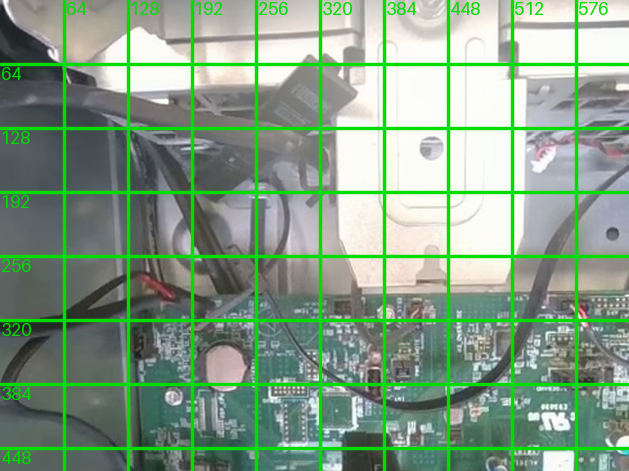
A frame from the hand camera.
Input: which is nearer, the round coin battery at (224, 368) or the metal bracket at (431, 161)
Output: metal bracket
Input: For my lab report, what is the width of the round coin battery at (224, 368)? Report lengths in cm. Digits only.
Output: 2.1
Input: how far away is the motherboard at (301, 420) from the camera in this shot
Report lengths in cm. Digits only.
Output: 22.5
